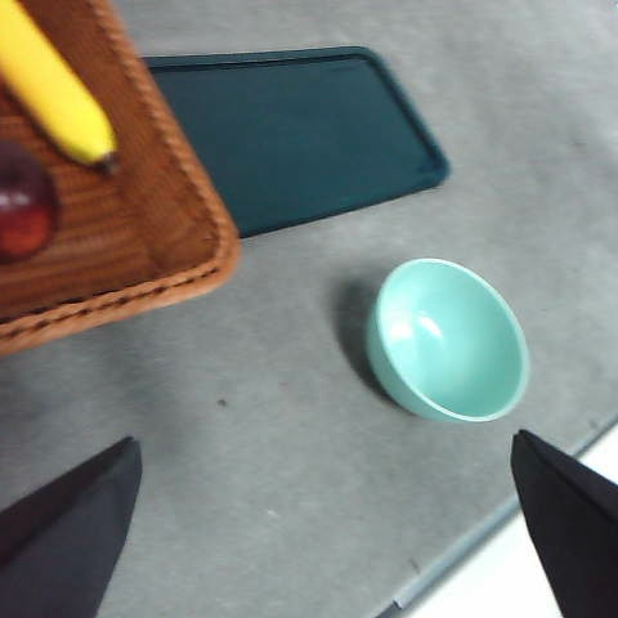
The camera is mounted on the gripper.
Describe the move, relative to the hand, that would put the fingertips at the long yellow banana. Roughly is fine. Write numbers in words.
left seven inches, up three inches, forward eleven inches
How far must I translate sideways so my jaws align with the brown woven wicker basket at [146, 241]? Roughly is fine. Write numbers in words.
left five inches
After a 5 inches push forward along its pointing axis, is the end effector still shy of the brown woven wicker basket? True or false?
true
